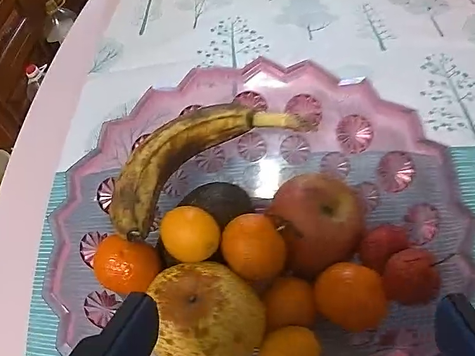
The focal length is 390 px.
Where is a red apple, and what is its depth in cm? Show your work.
Position in the image: (319, 221)
Endpoints: (303, 175), (335, 263)
Size in pixels = √((335 - 303)² + (263 - 175)²) = 94 px
True size ≈ 5.9 cm
Distance from the camera = focal length × true size / size in pixels = 390 × 5.9 / 94 = 24.5 cm
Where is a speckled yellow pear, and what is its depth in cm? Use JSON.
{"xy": [208, 315], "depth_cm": 19.1}
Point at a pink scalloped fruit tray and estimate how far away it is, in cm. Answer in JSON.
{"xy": [345, 118], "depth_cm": 29.0}
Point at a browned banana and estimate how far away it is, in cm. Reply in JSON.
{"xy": [167, 158], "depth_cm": 25.1}
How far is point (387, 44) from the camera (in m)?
0.41
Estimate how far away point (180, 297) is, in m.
0.20
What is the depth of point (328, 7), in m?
0.44
